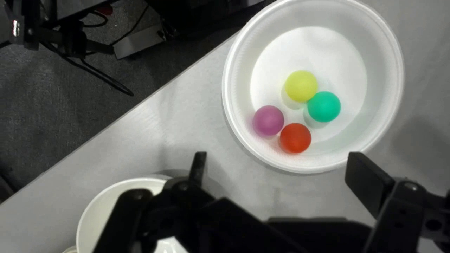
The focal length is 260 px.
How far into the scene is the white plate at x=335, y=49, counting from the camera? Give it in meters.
0.336
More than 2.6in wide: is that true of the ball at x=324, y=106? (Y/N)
N
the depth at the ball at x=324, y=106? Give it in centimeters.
31.6
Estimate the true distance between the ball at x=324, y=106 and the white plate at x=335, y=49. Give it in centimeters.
8.1
